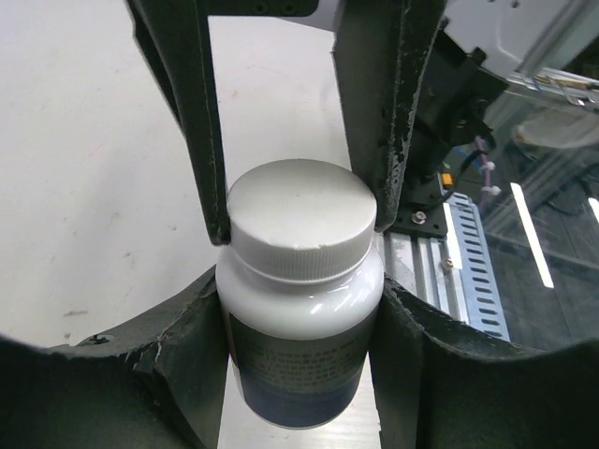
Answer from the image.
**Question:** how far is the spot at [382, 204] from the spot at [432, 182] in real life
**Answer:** The distance is about 0.334 meters.

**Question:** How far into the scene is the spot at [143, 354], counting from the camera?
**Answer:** Close to 0.064 meters.

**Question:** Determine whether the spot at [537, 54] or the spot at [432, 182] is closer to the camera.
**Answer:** Looks like the spot at [432, 182].

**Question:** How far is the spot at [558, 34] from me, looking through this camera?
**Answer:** Maybe 0.583 meters.

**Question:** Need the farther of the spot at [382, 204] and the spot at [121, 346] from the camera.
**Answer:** The farther one is the spot at [382, 204].

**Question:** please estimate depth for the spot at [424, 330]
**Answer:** The depth is 0.080 meters.

